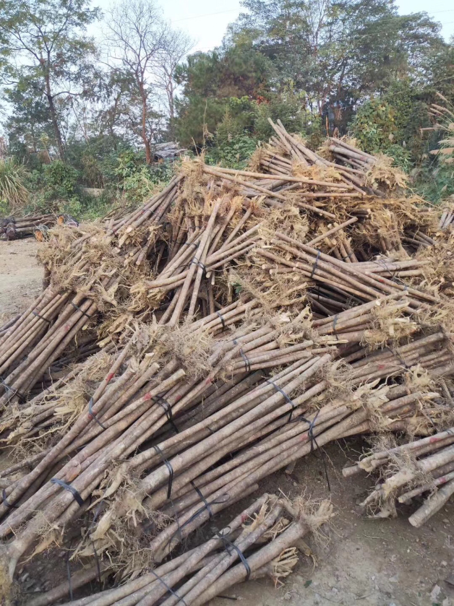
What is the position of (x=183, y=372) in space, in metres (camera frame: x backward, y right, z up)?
(-3.10, -0.33, -0.53)

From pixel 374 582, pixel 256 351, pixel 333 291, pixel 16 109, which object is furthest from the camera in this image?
pixel 16 109

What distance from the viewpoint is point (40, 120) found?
19.3 meters

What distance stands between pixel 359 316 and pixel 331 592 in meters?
2.27

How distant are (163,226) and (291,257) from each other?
2.13 meters

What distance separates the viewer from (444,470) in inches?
125

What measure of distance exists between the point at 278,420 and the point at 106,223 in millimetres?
4144

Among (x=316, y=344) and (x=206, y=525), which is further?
(x=316, y=344)

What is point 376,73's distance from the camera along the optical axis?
1998 centimetres

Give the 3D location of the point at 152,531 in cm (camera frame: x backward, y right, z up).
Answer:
(-279, -51, -157)

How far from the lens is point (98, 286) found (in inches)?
177

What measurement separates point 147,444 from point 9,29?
849 inches

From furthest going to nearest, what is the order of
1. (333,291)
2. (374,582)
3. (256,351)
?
1. (333,291)
2. (256,351)
3. (374,582)

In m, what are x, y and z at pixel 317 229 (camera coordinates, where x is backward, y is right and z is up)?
(-5.05, 1.12, 0.91)

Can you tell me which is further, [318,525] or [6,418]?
[6,418]

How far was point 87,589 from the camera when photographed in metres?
2.74

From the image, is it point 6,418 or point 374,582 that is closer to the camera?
point 374,582

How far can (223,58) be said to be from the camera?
1744 cm

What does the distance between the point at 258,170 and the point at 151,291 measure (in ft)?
9.84

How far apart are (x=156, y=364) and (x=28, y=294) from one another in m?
5.41

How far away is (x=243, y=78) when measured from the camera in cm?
1741

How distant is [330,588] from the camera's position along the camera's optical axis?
8.90 feet

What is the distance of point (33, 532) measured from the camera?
2545 millimetres
